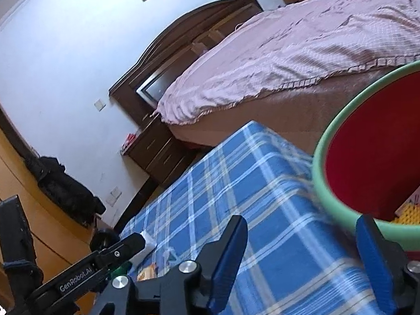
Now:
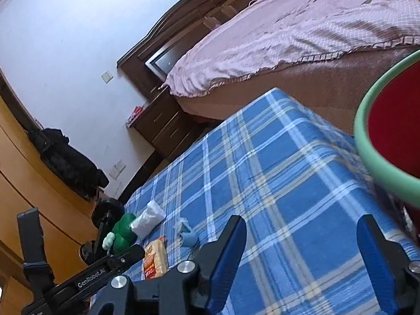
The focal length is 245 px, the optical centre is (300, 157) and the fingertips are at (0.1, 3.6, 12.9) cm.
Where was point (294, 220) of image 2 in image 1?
[260, 250]
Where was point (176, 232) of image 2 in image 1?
[165, 260]
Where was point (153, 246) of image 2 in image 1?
[145, 272]
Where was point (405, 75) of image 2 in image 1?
[371, 102]
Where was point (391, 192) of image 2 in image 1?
[344, 226]
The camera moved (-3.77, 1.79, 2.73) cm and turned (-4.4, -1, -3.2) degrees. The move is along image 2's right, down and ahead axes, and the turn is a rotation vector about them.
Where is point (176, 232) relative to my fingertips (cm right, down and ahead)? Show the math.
In image 1: (165, 260)
Lens distortion: too large to triangulate
Estimated depth ≈ 31.0 cm
Right of the camera ≈ -17.8 cm
Down from the camera ≈ 10.8 cm
Offset = (right, down, depth) − fingertips = (-17.8, 10.8, 31.0) − (0.1, 3.6, 12.9) = (-17.9, 7.2, 18.1) cm
Between the fingers? no
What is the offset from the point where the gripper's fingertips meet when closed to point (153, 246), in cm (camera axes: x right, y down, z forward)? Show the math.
In image 1: (145, 272)
Lens distortion: too large to triangulate
Estimated depth ≈ 27.9 cm
Right of the camera ≈ -20.4 cm
Down from the camera ≈ 12.3 cm
Offset = (right, down, depth) − fingertips = (-20.4, 12.3, 27.9) − (0.1, 3.6, 12.9) = (-20.5, 8.7, 15.0) cm
Between the fingers? no
